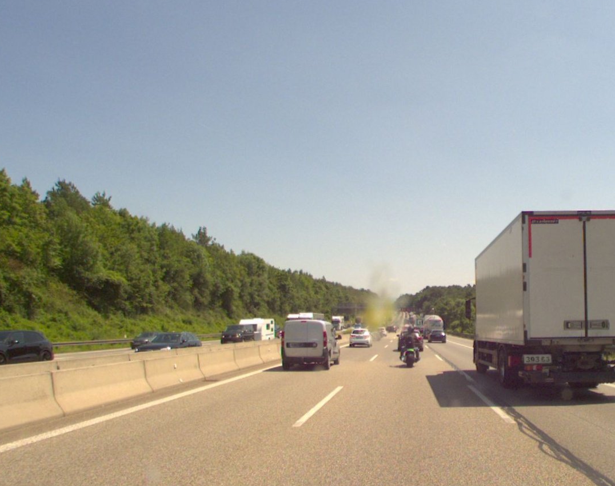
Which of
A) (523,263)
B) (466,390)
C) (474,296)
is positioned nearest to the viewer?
(523,263)

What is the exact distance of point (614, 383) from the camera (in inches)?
409

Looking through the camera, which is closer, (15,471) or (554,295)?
(15,471)

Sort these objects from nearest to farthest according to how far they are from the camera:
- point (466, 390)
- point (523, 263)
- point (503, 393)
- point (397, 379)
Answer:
point (523, 263)
point (503, 393)
point (466, 390)
point (397, 379)

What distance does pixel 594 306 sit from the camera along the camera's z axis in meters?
10.1

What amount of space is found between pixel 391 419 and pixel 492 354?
8.44 meters

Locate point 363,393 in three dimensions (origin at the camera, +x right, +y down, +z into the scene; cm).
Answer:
(139, 350, 1280)

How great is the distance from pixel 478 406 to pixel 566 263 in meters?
3.31

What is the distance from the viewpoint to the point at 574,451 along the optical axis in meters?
5.95

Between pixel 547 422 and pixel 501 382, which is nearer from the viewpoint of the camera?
pixel 547 422

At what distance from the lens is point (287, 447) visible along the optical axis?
6984mm

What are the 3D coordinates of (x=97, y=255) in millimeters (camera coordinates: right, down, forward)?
(-21275, 1756, 63839)

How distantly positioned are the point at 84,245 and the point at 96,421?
190ft

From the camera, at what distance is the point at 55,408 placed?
10.4 m

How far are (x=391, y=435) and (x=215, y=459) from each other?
7.88 ft

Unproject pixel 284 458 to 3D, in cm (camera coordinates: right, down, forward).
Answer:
(-23, 250, 641)

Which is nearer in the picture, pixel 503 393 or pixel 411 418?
pixel 411 418

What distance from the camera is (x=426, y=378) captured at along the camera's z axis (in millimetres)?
16120

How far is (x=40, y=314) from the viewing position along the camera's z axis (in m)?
56.8

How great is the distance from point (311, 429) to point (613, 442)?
4301mm

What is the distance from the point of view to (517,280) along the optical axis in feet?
37.3

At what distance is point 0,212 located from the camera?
2478 inches

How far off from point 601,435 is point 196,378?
1231 cm
